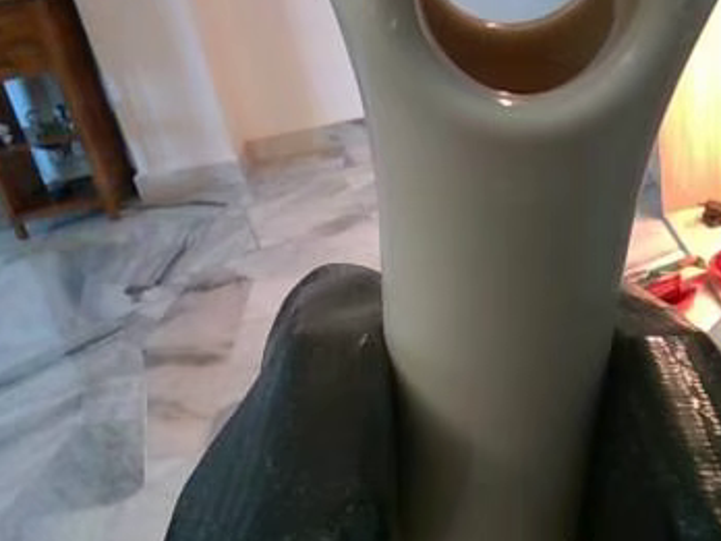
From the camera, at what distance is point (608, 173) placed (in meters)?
0.062

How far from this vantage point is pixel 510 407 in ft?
0.233

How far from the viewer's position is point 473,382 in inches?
2.77

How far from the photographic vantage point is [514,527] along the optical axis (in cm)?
8.0

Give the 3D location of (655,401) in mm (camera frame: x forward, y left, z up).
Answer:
(71, -25, -11)

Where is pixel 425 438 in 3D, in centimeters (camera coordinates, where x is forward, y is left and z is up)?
(7.6, -0.6, -1.5)

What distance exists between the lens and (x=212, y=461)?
2.77 inches

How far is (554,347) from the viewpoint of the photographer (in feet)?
0.225

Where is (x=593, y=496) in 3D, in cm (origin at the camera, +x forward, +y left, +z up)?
(8.1, -2.3, -2.2)

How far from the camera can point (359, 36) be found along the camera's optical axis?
0.061 metres

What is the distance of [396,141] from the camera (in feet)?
0.209

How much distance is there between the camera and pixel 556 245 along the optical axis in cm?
6.4
